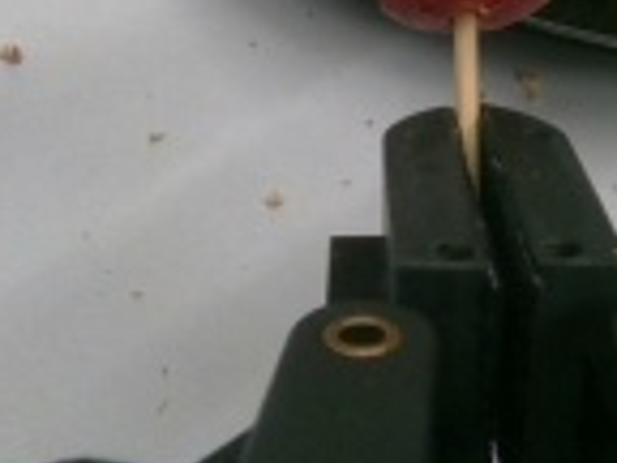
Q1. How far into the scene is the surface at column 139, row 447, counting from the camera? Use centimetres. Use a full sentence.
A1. The surface at column 139, row 447 sits 13.7 cm from the camera.

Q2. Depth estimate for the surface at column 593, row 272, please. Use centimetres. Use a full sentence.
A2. Looking through the camera, the surface at column 593, row 272 is about 7.5 cm away.

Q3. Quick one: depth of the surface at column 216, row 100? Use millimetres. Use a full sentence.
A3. The estimated depth of the surface at column 216, row 100 from the camera is 169 mm.

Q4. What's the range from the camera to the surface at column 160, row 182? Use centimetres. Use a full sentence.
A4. The surface at column 160, row 182 lies at roughly 15.9 cm from the camera.

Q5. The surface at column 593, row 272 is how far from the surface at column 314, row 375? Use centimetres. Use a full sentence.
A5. The 3D distance between the surface at column 314, row 375 and the surface at column 593, row 272 comes to 2.5 cm.

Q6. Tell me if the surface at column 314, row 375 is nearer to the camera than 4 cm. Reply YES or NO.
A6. NO

